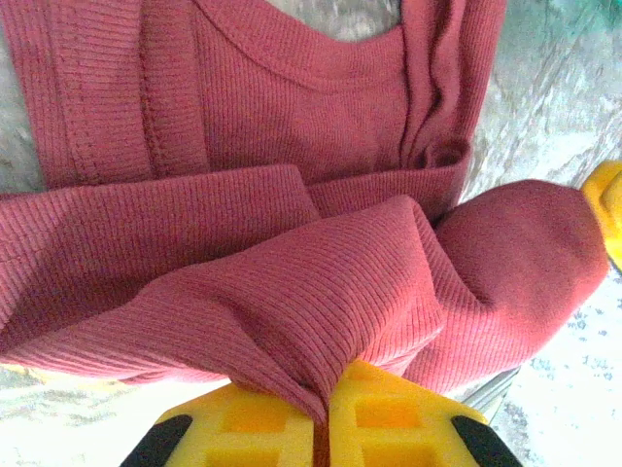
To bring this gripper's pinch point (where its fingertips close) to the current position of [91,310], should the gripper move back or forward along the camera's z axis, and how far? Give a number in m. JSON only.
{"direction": "forward", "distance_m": 0.021}

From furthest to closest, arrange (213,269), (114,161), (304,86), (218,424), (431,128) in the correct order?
(431,128), (304,86), (114,161), (213,269), (218,424)

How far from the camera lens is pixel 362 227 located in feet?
0.32

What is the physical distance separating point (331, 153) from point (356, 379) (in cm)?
10.8

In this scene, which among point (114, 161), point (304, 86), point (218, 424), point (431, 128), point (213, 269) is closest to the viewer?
point (218, 424)

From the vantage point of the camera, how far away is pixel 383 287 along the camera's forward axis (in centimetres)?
8.6

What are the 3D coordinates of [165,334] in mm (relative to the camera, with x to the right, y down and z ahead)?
(-31, 20, 77)

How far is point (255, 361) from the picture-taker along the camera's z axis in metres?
0.07

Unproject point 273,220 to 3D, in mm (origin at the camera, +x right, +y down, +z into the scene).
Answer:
(-15, -5, 132)

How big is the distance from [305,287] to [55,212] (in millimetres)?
72

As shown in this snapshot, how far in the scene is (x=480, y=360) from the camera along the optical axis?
5.59 inches

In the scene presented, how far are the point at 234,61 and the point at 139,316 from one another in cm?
8.7

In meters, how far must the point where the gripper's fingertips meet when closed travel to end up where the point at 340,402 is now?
0.03

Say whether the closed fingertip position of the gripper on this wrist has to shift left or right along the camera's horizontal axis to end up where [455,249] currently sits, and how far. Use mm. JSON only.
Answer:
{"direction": "right", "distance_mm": 56}

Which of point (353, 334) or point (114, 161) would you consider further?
point (114, 161)

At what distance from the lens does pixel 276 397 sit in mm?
71

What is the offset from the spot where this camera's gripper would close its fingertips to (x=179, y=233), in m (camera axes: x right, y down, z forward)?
(-0.044, -0.035, 0.026)

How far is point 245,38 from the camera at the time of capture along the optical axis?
12.4 centimetres

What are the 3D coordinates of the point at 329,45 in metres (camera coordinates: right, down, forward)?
(0.005, -0.072, 0.145)

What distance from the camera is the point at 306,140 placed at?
0.15 m

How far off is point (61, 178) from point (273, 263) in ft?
0.22

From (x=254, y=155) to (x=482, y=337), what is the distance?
107mm

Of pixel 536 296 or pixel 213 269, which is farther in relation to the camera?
pixel 536 296

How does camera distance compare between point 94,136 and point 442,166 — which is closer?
point 94,136

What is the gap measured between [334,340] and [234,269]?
2.8 cm

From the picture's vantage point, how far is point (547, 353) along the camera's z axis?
0.66 m

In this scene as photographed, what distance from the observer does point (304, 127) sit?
0.15 metres
